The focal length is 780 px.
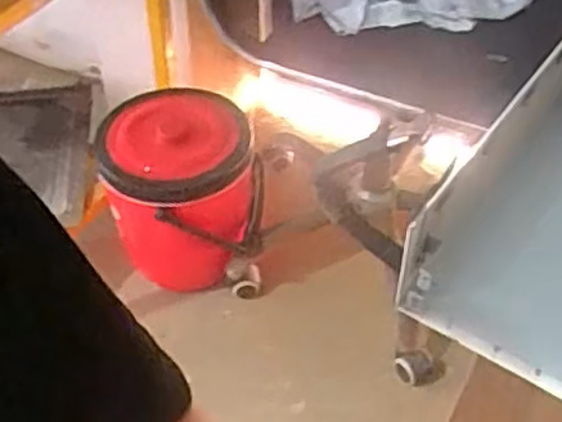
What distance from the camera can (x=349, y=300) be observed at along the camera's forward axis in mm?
1271

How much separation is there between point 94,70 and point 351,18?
0.727m

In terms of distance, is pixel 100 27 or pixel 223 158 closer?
pixel 223 158

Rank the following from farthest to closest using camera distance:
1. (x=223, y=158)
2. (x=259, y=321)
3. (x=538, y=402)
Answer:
(x=259, y=321), (x=223, y=158), (x=538, y=402)

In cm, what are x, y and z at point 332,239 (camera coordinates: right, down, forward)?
(8.4, 4.7, 127.0)

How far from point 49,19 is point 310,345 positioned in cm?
81.1

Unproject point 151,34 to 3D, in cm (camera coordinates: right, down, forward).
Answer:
(-21.3, -29.1, 128.5)

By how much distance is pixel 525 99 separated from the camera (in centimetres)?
49.5

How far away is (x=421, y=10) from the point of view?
1.047m

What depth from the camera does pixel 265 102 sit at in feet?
4.872

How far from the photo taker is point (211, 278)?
126.7 centimetres

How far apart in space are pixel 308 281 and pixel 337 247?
7.5 cm

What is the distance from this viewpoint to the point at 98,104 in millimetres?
1567

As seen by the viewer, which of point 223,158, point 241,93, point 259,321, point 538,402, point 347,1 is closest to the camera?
point 538,402

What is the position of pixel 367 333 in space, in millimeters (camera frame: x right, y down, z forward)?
(137, 195, 1242)

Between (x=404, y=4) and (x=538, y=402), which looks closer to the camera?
(x=538, y=402)

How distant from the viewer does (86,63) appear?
157.2 centimetres

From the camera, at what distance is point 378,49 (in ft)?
3.513

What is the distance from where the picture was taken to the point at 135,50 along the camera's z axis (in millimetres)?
1394

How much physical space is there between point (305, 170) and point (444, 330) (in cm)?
94.8

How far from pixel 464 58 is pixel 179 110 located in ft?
1.400

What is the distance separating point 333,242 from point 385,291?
0.114 m
